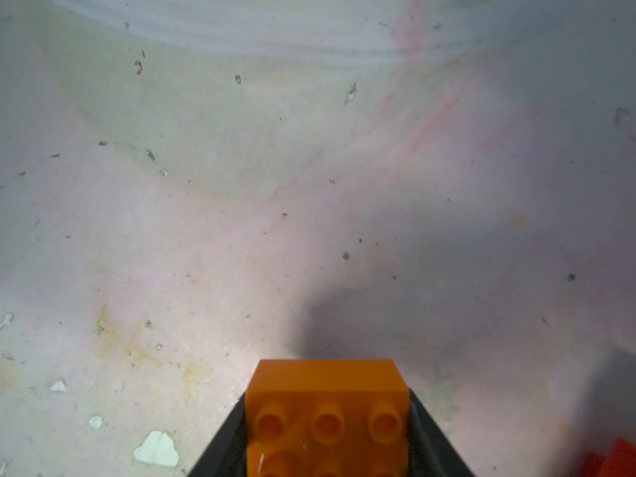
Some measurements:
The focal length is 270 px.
1. Which object lies further away from the lens, point 271,424 or point 632,78? Answer in a sentence.
Point 632,78, it's more distant.
2. Range to point 463,198? Tell me briefly.
About 0.111 m.
3. Tell me the distance from the viewpoint to point 472,187. Answer in a sentence.
Its depth is about 0.111 m.
4. Find the real distance, not the image one, between point 463,198 and point 632,78. Tell me briefly.
Roughly 0.076 m.
